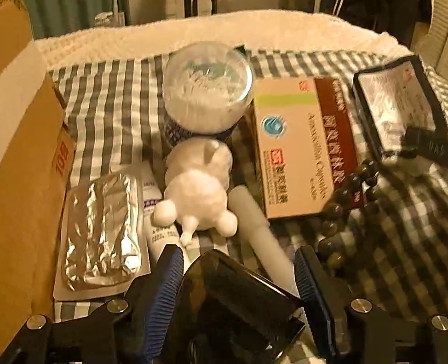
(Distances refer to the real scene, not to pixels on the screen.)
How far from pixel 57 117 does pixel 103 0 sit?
1922mm

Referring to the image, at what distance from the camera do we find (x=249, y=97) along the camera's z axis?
0.193 m

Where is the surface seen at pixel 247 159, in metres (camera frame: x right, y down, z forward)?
(0.019, -0.019, 0.232)

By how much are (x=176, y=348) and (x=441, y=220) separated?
0.725ft

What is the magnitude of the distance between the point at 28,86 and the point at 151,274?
5.47 inches

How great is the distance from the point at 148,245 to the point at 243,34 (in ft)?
1.087

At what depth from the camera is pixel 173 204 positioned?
0.589 ft

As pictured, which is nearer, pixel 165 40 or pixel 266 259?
pixel 266 259

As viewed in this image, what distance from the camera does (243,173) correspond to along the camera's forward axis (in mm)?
223

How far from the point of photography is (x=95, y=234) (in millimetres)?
168

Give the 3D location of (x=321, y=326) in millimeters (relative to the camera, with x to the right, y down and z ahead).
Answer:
(29, 44, 74)

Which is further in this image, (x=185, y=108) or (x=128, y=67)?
(x=128, y=67)

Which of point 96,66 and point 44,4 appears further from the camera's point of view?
point 44,4

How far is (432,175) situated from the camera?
0.218 meters

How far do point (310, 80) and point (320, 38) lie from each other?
0.235m

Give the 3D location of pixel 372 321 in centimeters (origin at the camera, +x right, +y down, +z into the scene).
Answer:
(4.1, 4.0, 6.5)

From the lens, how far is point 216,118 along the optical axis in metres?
0.189

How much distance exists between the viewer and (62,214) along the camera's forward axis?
185 millimetres

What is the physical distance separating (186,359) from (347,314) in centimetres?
7.4

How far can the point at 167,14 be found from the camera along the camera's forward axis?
1.357 metres

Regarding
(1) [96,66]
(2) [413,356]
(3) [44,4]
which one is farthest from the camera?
(3) [44,4]

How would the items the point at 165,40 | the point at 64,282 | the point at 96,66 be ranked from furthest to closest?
1. the point at 165,40
2. the point at 96,66
3. the point at 64,282

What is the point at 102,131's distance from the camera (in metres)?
0.243
